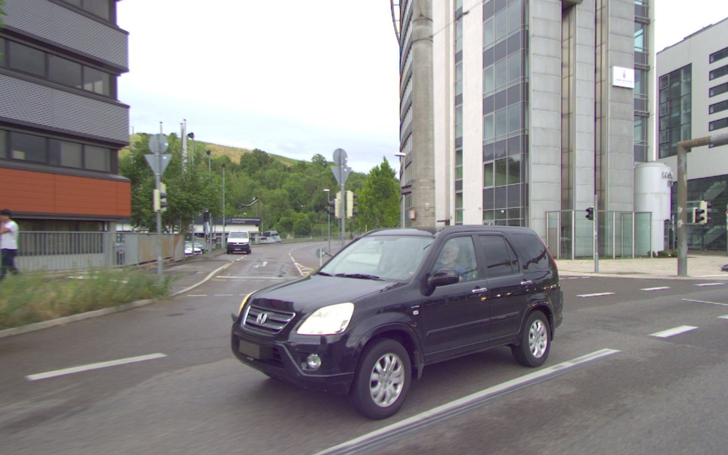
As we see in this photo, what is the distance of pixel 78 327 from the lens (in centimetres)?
799

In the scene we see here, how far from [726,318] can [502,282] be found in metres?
6.73

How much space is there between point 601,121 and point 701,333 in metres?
30.9

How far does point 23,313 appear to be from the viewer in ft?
26.0

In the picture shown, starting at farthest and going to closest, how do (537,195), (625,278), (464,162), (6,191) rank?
(464,162)
(537,195)
(6,191)
(625,278)

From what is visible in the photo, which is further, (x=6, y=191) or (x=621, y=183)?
(x=621, y=183)

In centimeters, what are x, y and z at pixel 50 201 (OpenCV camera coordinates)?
(-1492, -121, 2225)

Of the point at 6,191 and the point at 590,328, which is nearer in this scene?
the point at 590,328

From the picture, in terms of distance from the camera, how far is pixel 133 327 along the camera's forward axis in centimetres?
800

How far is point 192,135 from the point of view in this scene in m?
38.0

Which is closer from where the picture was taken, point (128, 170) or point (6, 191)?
point (6, 191)

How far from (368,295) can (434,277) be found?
668 mm

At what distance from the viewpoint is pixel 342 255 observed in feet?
19.2

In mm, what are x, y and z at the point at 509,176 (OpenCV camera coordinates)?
(10290, -3423, 34954)

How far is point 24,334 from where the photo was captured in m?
7.43

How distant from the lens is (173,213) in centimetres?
2810

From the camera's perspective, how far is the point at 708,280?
1706 cm

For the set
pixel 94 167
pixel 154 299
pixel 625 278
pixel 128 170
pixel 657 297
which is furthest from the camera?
pixel 128 170

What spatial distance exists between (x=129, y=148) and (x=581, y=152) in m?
29.1

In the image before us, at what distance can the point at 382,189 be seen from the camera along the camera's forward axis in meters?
44.4

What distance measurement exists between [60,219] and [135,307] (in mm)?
17166

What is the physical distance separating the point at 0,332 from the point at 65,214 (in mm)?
18293

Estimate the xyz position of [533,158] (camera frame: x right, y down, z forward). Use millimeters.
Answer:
(10951, -4279, 31961)
